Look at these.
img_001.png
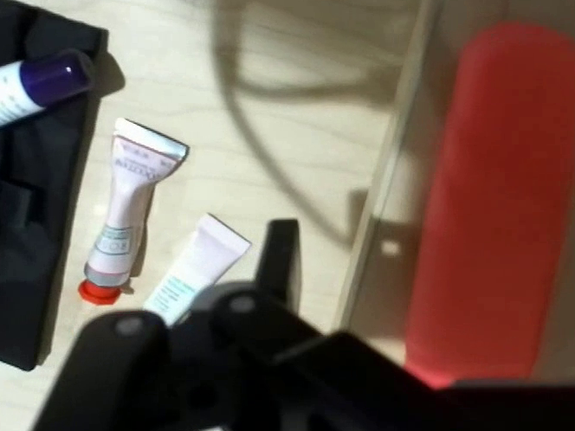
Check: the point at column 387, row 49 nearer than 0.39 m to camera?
Yep

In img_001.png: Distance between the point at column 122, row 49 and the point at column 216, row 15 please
0.041 m

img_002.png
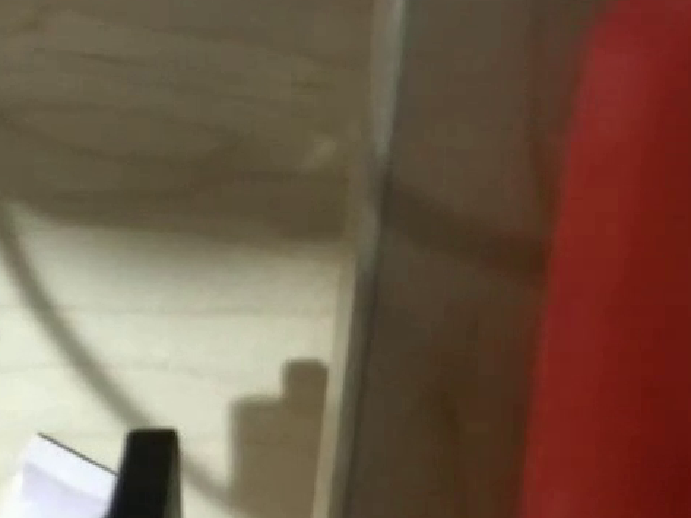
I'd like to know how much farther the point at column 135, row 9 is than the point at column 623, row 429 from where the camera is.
0.076 m

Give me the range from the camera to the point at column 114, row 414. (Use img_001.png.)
0.091 m

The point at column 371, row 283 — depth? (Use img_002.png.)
0.160 m

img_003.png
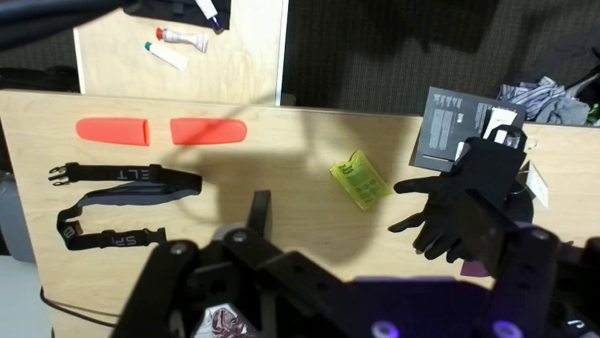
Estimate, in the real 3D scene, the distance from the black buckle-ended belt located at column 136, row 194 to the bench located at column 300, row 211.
0.273 m

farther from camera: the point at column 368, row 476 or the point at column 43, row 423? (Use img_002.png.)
The point at column 43, row 423

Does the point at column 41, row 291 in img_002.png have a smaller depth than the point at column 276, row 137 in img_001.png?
Yep

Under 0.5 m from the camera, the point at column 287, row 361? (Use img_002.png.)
Yep

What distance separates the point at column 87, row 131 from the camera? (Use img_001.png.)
0.273 m

